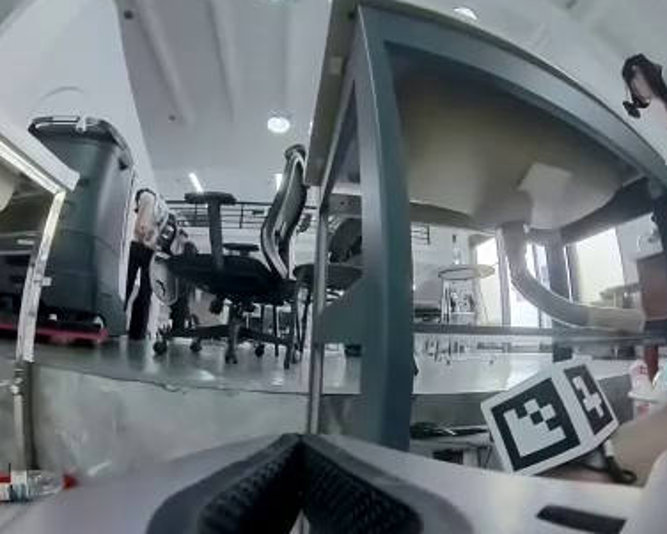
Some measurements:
(1) How far are the spot at pixel 385,259 and the sink at 490,146 from each other?
Solution: roughly 29.9 cm
(2) Order the sink at 490,146 and the spot at pixel 385,259 by distance to the camera: which is closest?
Solution: the spot at pixel 385,259
(3) Which is more close to camera, the spot at pixel 240,98 or the spot at pixel 339,431?
Solution: the spot at pixel 339,431
(4) How far away from the viewer does the spot at pixel 188,282 sit?
Solution: roughly 115.3 cm
(5) How far does the spot at pixel 84,247 lie from the point of view of this shot?
Solution: roughly 80.5 cm
(6) How much distance separates the camera from the spot at pixel 501,190?
Solution: roughly 40.6 cm
(7) Now find how far the spot at pixel 540,320 is from the spot at pixel 84,247.
Solution: roughly 557.4 cm
